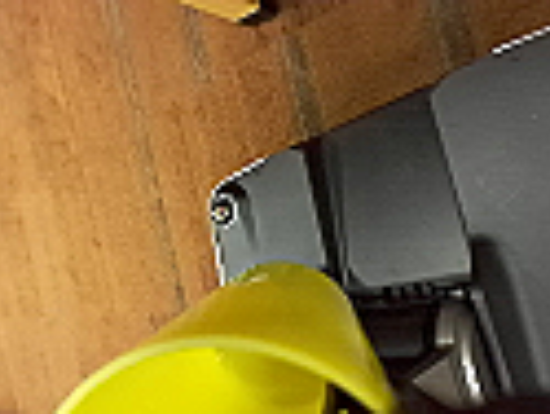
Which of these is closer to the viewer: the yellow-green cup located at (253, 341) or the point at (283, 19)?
the yellow-green cup located at (253, 341)

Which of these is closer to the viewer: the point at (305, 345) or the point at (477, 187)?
the point at (305, 345)

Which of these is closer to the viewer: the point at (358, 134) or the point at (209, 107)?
the point at (358, 134)

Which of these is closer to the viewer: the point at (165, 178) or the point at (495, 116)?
the point at (495, 116)

